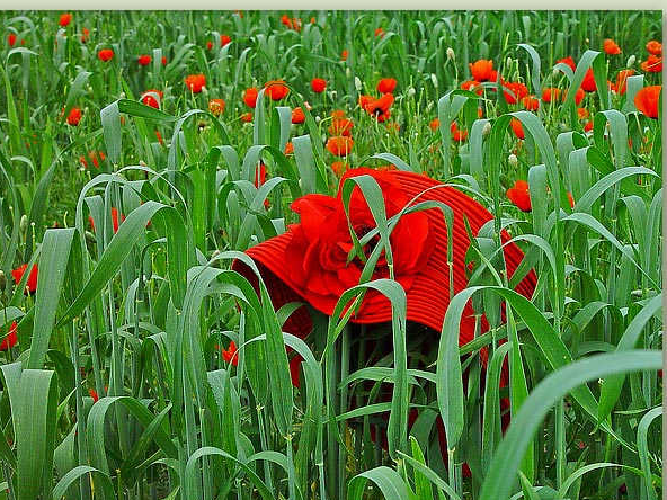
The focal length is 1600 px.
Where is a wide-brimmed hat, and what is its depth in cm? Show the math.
Position in the image: (411, 253)
Edge pixels: (233, 265), (515, 244)
Size in pixels = sqrt((515 - 233)^2 + (265 - 244)^2) = 283 px
True size: about 35.6 cm
Depth = focal length * true size / size in pixels = 1600 * 35.6 / 283 = 201.3 cm
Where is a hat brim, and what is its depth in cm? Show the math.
Position in the image: (425, 279)
Edge pixels: (236, 270), (515, 246)
Size in pixels = sqrt((515 - 236)^2 + (270 - 246)^2) = 280 px
True size: about 36.0 cm
Depth = focal length * true size / size in pixels = 1600 * 36.0 / 280 = 205.7 cm
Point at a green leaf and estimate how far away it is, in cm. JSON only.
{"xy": [527, 431], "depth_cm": 141.1}
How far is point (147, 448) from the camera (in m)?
2.037
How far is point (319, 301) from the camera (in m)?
2.015
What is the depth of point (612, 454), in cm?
206.7
